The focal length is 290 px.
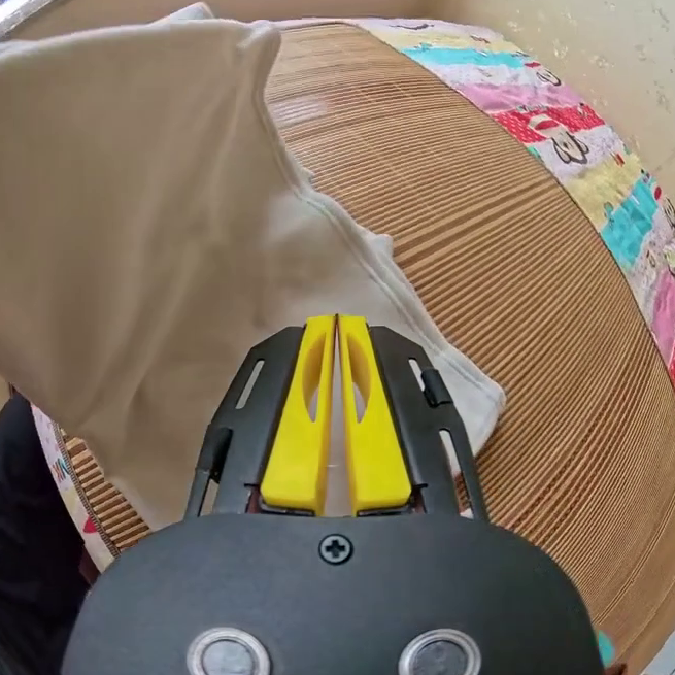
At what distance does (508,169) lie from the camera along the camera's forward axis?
43.7cm

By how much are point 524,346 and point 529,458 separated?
5.70 inches

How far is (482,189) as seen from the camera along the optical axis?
409 millimetres

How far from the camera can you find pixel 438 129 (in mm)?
446

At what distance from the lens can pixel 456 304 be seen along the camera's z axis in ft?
1.12

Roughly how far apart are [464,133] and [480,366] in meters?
0.47

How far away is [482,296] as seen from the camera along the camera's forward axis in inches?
13.77

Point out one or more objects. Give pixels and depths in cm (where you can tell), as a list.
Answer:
- patterned colourful sheet (654, 213)
- garment (98, 213)
- mat (510, 255): 37.7 cm

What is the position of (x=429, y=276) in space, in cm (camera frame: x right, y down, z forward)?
(11.6, -7.6, 34.6)

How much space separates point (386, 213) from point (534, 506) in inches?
17.21

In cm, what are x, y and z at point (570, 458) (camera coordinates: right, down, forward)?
(32.5, 17.1, 30.4)

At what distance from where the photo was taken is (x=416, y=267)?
0.35 meters

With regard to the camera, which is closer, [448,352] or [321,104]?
[448,352]

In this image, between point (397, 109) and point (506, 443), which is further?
point (397, 109)

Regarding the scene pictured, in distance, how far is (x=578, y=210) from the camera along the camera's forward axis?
442 millimetres

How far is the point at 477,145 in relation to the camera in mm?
445

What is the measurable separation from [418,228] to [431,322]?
141mm

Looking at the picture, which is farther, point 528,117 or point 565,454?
point 528,117
